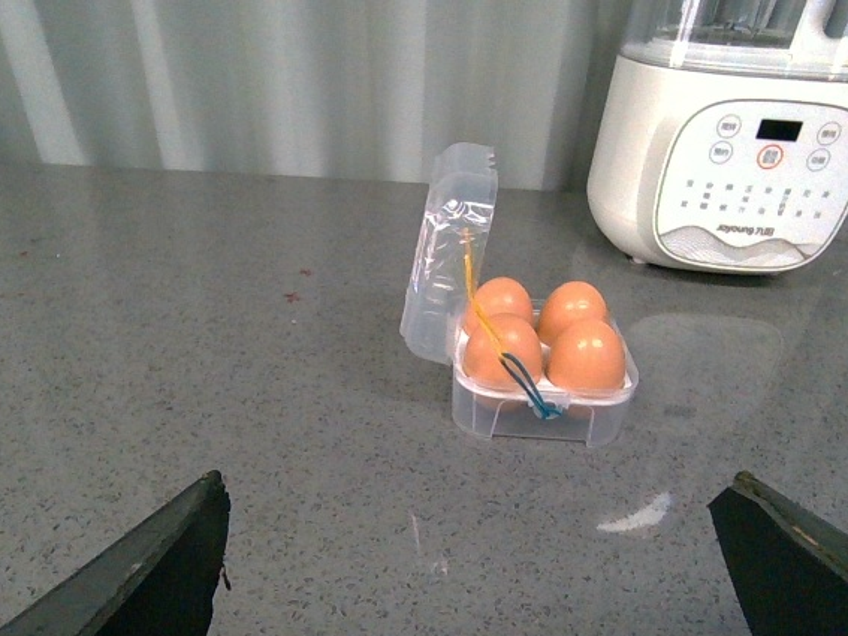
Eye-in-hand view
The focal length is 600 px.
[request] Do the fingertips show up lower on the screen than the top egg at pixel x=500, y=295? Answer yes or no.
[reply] Yes.
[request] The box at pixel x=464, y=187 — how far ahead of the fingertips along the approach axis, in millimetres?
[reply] 204 mm.
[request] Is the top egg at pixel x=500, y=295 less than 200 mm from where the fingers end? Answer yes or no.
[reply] No.
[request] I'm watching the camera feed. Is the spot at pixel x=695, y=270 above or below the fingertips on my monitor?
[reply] Above.
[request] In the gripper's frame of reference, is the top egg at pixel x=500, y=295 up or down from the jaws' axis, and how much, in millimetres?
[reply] Down 66 mm.
